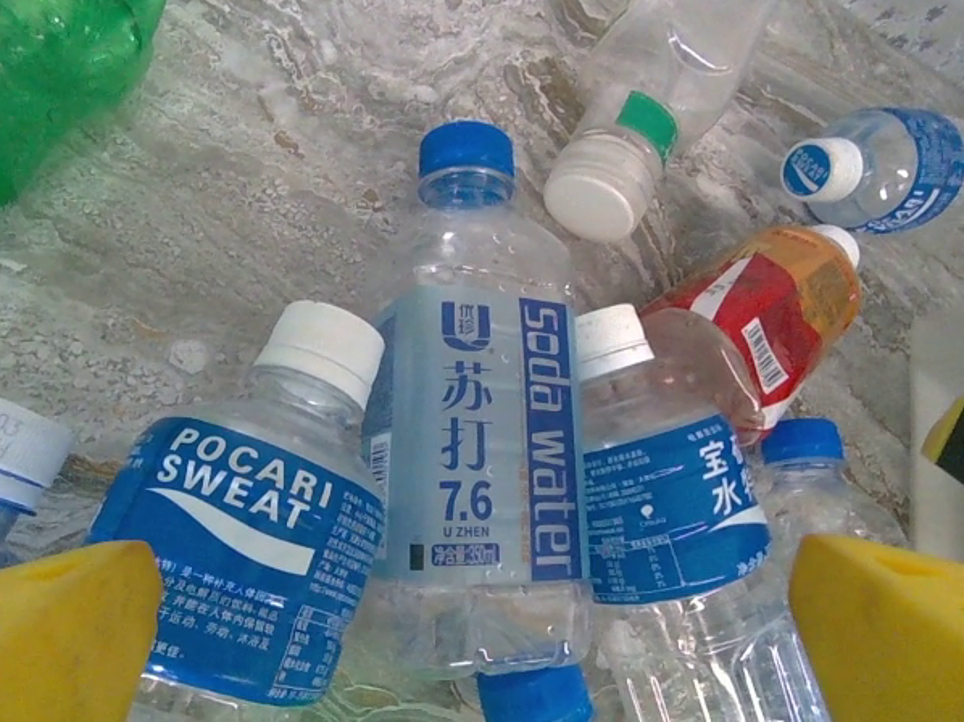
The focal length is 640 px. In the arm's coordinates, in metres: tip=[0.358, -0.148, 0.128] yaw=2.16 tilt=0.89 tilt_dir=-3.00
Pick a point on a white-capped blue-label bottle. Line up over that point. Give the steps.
White-capped blue-label bottle: pixel (252, 497)
Spot straight below the gripper: (356, 567)
Gap right in the image ≈ -0.025 m
Gap up in the image ≈ 0.013 m
Image right, in the arm's axes = (cos(yaw), sin(yaw)) = (cos(2.16), sin(2.16)) = (-0.556, 0.831)
Image up, in the arm's axes = (-sin(yaw), cos(yaw)) = (-0.831, -0.556)
Move = gap right * image right + gap up * image up = -0.025 * (-0.556, 0.831) + 0.013 * (-0.831, -0.556) = (0.003, -0.028) m
Target = tip + move = (0.358, -0.148) + (0.003, -0.028) = (0.361, -0.176) m
Length of the move = sqrt(0.003^2 + (-0.028)^2) = 0.028 m
Lined up to begin with (within 0.02 m)? 0.028 >= 0.02, so no
